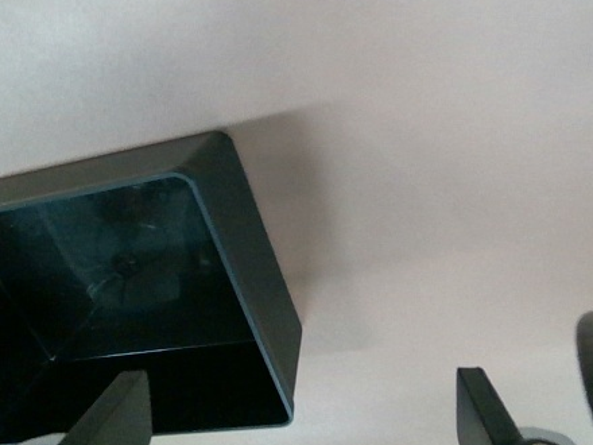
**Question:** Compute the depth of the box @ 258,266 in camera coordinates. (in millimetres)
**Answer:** 426 millimetres

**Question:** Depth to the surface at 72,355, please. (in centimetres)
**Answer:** 58.6 centimetres

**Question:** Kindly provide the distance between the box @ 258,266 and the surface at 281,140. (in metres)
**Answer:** 0.103 metres

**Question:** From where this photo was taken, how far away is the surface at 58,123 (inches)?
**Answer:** 18.1 inches

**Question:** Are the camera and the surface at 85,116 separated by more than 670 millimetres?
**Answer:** no

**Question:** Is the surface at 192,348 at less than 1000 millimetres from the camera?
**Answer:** yes

